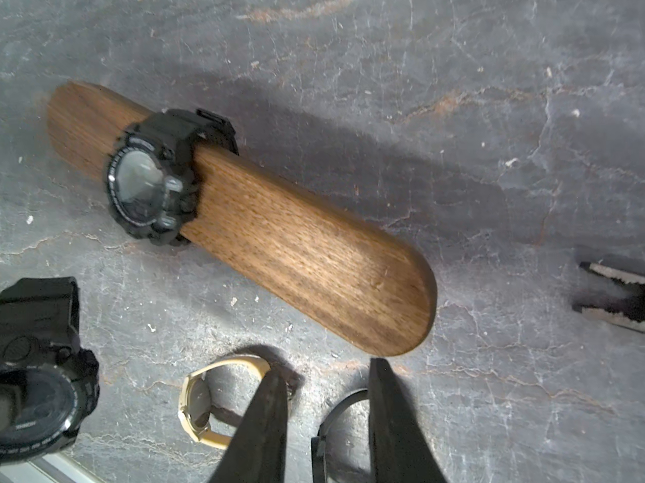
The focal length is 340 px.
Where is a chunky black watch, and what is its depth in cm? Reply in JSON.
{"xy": [149, 177], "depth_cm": 17.9}
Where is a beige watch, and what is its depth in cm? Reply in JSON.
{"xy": [193, 398], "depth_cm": 23.8}
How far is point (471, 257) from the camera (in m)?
0.224
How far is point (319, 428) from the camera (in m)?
0.219
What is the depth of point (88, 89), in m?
0.210
